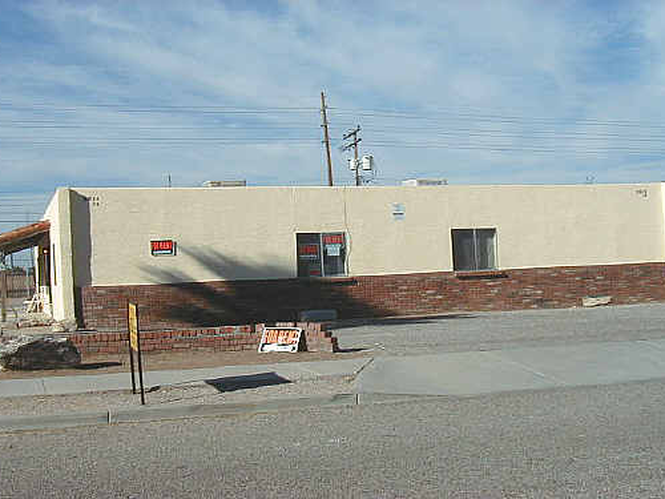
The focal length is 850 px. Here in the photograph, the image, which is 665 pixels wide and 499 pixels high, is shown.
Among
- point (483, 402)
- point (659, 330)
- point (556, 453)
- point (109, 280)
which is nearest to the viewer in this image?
point (556, 453)

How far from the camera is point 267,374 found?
491 inches

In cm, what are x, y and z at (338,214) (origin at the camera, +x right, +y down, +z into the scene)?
(17, -99, 2451)

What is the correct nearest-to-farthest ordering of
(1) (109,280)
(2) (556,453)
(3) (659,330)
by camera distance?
(2) (556,453) → (3) (659,330) → (1) (109,280)

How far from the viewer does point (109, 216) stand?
74.7 feet

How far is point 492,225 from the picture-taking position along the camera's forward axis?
25.8 metres

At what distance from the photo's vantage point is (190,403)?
10.3m

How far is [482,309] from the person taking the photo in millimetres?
25534

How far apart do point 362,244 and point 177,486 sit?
18.0 m

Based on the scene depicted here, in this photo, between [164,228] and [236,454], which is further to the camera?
[164,228]

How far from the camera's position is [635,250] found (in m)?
27.1

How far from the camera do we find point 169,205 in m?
23.2

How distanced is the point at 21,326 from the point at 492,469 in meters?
17.7

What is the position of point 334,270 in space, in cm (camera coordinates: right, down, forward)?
(6, 61, 2459)

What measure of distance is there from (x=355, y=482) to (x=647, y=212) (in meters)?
23.0

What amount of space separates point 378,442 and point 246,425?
1805 mm

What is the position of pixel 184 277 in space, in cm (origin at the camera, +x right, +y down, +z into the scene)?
(-401, 76, 2322)

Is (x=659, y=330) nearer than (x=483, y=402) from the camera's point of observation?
No

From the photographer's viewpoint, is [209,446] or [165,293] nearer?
[209,446]

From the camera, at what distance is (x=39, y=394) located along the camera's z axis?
1107 cm

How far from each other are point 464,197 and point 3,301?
13.3m

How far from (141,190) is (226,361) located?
10.0m

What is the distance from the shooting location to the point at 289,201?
24125 millimetres
